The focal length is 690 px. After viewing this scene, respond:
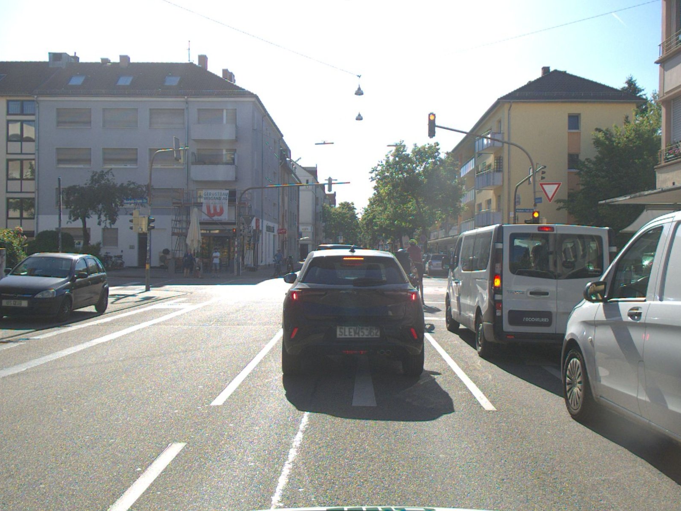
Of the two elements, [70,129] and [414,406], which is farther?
[70,129]

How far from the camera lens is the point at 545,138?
50.1 m

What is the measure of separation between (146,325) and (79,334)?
1551mm

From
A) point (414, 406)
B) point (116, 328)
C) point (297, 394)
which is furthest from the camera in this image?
point (116, 328)

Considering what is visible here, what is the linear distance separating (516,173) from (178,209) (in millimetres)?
24893

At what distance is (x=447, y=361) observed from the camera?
9698mm

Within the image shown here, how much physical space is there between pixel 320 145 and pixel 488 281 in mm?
41174

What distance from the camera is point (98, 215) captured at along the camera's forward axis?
167 feet

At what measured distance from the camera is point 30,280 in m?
15.3

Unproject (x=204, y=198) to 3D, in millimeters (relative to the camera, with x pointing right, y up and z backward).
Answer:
(-9547, 3802, -48302)

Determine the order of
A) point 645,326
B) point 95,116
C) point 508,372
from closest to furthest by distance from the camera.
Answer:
point 645,326 < point 508,372 < point 95,116

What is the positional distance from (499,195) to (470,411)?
48.4 m

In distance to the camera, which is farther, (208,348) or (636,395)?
(208,348)

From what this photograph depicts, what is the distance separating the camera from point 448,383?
26.7 feet

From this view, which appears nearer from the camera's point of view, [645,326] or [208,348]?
[645,326]

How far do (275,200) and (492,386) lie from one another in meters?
57.1

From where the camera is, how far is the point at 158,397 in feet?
24.0

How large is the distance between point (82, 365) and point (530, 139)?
4540 centimetres

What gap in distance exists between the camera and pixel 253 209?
51267mm

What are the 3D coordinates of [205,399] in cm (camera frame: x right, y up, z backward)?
(-141, -144, -721)

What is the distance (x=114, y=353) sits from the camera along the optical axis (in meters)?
10.5

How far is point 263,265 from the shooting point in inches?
2213

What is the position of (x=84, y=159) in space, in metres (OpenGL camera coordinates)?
(-19.07, 6.76, -51.17)
